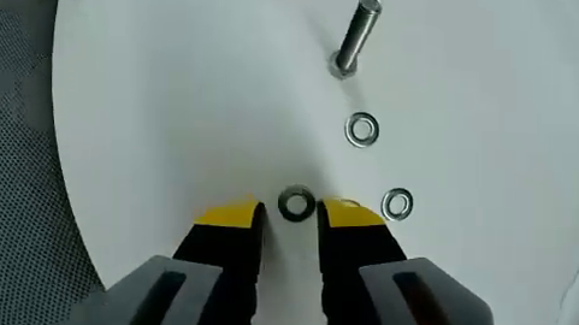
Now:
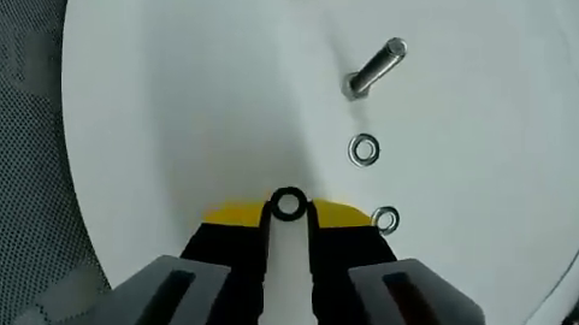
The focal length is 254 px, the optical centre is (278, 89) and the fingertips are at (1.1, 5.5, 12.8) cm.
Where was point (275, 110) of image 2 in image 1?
[264, 101]
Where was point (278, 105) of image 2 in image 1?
[268, 96]
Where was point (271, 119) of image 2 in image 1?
[261, 112]
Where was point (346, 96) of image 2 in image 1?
[334, 76]
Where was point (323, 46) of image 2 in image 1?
[305, 31]
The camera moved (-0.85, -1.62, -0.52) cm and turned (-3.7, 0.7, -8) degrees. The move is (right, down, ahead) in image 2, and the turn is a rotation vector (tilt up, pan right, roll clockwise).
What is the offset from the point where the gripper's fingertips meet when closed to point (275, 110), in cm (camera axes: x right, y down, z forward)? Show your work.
Match in image 1: (264, 101)
Lens distortion: small
Corrected for the turn = (264, 101) rotated by (3.7, -0.7, 8) degrees = (261, 82)
Shift in y = 82 - 110 = -28 px
Pixels from centre = 82 - 89 = -7 px
Depth = (focal length * move down - pixels from centre * move ahead) / shift = (254 * (-1.62) - (-7) * (-0.52)) / (-28) = (-411.48 - 3.64) / (-28) = -415.12 / (-28) = 14.8 cm
Right of the camera = (x - centre x) * depth / focal length = (275 - 278) * 14.8 / 254 = -0.2 cm
Down from the camera = (y - centre y) * depth / focal length = (110 - 89) * 14.8 / 254 = 1.2 cm
From the fingertips = (right, down, depth) - fingertips = (-0.2, 1.2, 14.8) - (1.1, 5.5, 12.8) = (-1.3, -4.3, 2.0) cm
Between the fingers? no
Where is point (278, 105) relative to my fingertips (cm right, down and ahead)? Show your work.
Match in image 1: (268, 96)
Lens distortion: small
Corrected for the turn = (268, 96) rotated by (3.7, -0.7, 8) degrees = (265, 78)
Shift in y = 78 - 105 = -27 px
Pixels from centre = 78 - 89 = -11 px
Depth = (focal length * move down - pixels from centre * move ahead) / shift = (254 * (-1.62) - (-11) * (-0.52)) / (-27) = (-411.48 - 5.72) / (-27) = -417.2 / (-27) = 15.5 cm
Right of the camera = (x - centre x) * depth / focal length = (278 - 278) * 15.5 / 254 = 0.0 cm
Down from the camera = (y - centre y) * depth / focal length = (105 - 89) * 15.5 / 254 = 1.0 cm
From the fingertips = (right, down, depth) - fingertips = (0.0, 1.0, 15.5) - (1.1, 5.5, 12.8) = (-1.1, -4.5, 2.7) cm
Between the fingers? no
